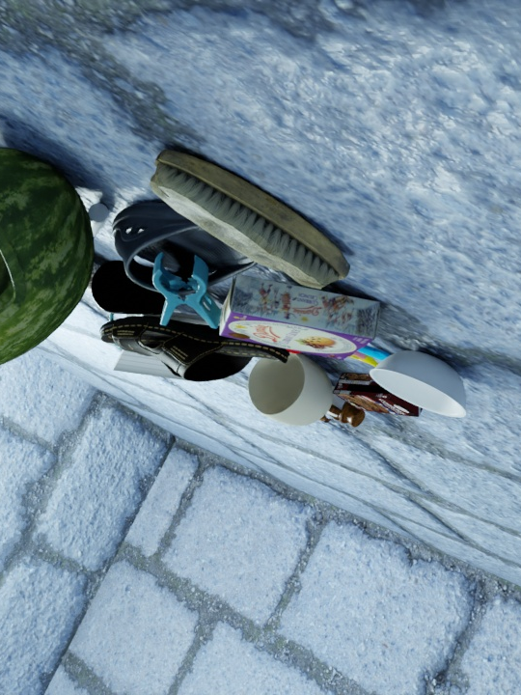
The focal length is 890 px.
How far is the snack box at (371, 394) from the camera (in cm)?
115.8
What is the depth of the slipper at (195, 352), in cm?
116.1
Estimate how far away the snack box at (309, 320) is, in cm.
92.7
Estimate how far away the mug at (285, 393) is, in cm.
123.9
